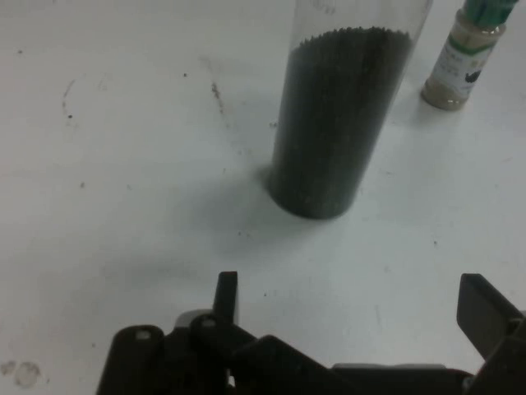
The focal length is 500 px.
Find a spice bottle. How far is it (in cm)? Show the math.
Pixel: (462, 53)
Edge pixels: (446, 40), (487, 58)
Span in pixels = √((487 − 446)² + (58 − 40)²) = 45 px
Physical span ≈ 3.5 cm
Distance = focal length × physical span / span in pixels = 500 × 3.5 / 45 = 38.9 cm
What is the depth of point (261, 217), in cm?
33.5
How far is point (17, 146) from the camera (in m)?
0.353
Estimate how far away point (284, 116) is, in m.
0.291
